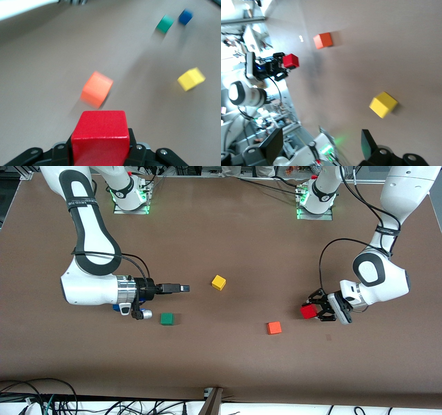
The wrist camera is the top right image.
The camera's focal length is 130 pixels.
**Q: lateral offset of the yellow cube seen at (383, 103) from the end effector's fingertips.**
right 15.6cm

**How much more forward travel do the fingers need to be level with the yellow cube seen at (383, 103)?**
20.7cm

